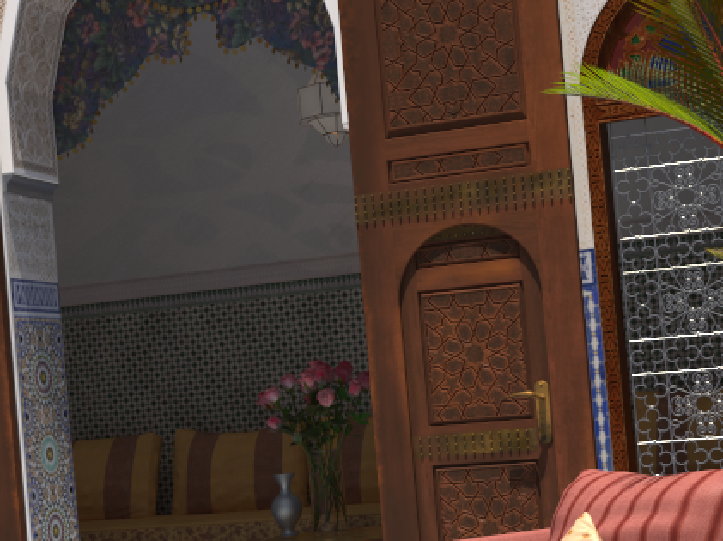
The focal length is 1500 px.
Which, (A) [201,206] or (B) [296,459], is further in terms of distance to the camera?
(A) [201,206]

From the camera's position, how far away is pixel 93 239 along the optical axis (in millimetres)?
6879

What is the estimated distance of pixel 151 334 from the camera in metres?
6.76

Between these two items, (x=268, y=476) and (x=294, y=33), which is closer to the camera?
(x=294, y=33)

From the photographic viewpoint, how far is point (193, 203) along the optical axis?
6.73 meters

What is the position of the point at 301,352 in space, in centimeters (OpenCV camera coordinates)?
(-26, 36, 653)

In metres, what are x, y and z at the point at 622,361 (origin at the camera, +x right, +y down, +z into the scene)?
(0.67, 0.23, 3.86)

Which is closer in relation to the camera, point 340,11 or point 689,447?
point 340,11

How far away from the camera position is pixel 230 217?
6670 mm

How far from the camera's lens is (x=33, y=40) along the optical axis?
14.8ft

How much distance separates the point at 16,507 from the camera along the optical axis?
4.25m

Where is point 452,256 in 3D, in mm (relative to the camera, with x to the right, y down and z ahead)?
(235, -33, 3901)

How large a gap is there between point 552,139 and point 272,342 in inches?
116

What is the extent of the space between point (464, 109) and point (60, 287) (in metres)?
3.47

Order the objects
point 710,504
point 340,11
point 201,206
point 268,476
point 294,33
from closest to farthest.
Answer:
point 710,504
point 340,11
point 294,33
point 268,476
point 201,206

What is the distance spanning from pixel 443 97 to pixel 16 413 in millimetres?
1526

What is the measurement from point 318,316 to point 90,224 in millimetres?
1187

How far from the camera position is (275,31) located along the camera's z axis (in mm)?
4452

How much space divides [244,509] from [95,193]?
1.65 meters

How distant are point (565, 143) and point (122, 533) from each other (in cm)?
298

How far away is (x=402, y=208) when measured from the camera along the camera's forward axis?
3934mm

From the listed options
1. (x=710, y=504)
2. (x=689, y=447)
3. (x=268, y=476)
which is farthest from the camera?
(x=268, y=476)

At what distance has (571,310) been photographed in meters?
3.78
